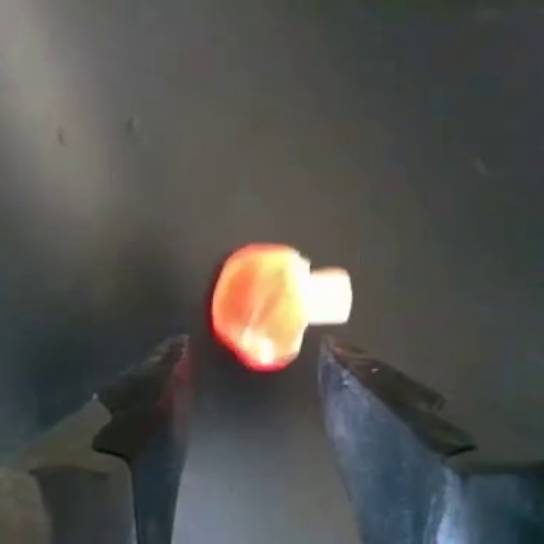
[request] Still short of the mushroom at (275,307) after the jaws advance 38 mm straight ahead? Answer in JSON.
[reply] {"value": false}
